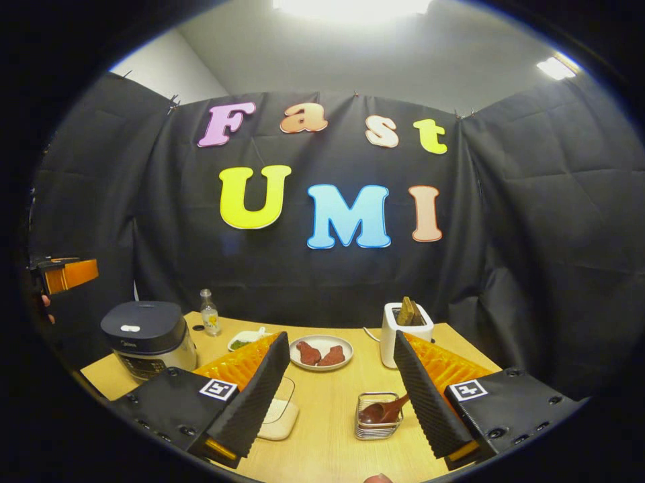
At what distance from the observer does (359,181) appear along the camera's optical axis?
92.7cm

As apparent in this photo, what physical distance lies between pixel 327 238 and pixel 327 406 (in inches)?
28.41

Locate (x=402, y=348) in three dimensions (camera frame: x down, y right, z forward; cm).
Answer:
(7.4, 4.7, 11.0)

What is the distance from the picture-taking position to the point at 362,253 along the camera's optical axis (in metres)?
0.922

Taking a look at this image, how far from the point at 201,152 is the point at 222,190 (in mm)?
274

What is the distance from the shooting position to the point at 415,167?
0.920 metres

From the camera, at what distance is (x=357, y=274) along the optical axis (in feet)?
3.020

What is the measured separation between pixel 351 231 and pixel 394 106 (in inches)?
32.83

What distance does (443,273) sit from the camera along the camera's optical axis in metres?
0.929

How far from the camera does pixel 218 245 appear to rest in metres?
0.901

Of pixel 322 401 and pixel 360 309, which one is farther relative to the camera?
pixel 360 309

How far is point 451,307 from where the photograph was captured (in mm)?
902

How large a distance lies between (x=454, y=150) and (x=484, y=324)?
1.028 m

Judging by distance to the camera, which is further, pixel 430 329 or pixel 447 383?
pixel 430 329

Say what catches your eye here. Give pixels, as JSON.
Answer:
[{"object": "tabletop", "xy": [329, 443]}]

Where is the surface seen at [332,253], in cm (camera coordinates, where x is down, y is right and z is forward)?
(5.7, 4.4, 92.1)

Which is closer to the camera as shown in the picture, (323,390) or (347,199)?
(323,390)

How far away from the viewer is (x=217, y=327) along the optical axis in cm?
65.9
